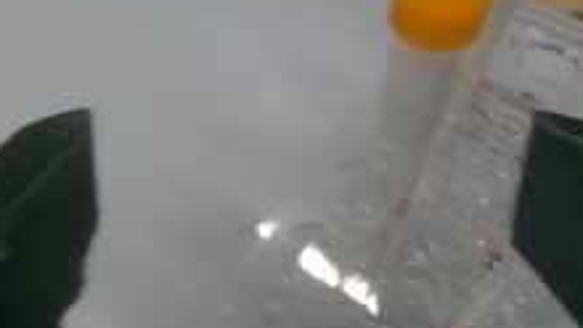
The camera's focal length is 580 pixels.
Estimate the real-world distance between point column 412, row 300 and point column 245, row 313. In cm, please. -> About 8.3 centimetres
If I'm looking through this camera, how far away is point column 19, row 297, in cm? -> About 6.6 centimetres
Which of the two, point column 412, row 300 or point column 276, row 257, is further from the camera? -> Point column 276, row 257
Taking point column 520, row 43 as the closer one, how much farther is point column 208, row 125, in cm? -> About 6.8 centimetres
